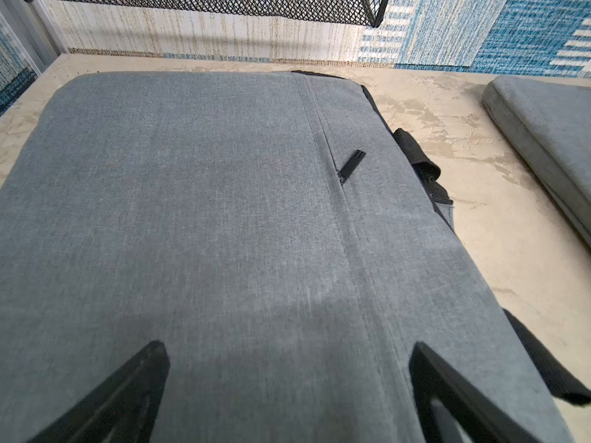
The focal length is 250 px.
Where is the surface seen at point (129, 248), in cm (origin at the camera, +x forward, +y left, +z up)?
(14.1, 9.5, -1.4)

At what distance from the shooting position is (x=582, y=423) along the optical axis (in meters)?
0.142

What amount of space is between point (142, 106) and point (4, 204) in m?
0.113

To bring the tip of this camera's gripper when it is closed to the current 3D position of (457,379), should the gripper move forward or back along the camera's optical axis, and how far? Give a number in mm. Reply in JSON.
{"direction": "back", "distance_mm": 18}

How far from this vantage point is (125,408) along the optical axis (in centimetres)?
6.8

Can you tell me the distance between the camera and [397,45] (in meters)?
0.375

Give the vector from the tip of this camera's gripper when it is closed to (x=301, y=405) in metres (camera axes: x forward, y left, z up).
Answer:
(0.013, -0.003, -0.026)

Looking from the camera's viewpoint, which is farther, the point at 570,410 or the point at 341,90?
the point at 341,90

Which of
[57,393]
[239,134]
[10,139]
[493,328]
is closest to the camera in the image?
[57,393]

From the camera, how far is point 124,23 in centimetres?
33.6

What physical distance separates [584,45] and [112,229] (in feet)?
2.202

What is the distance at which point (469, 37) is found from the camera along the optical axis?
14.67 inches

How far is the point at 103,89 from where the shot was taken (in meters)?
0.222

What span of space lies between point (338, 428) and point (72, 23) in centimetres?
51.9

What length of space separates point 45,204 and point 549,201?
0.405 m

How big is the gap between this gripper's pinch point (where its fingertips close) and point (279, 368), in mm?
26

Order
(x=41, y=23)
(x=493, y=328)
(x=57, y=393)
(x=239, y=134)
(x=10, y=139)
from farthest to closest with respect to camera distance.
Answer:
(x=41, y=23)
(x=10, y=139)
(x=239, y=134)
(x=493, y=328)
(x=57, y=393)

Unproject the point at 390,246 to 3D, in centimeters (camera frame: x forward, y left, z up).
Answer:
(14.9, -5.7, -1.4)

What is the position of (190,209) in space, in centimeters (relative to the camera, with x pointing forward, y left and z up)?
(15.7, 6.7, 0.7)

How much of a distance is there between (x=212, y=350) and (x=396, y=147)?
7.27 inches

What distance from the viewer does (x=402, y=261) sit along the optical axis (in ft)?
0.472

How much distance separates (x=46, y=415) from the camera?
0.333 ft

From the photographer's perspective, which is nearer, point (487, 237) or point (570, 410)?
point (570, 410)

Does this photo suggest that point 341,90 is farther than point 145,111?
Yes

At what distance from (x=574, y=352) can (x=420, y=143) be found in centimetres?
19.7

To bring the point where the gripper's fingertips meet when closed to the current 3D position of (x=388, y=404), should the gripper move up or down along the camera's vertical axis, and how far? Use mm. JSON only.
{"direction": "down", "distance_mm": 26}

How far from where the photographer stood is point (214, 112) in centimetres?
21.1
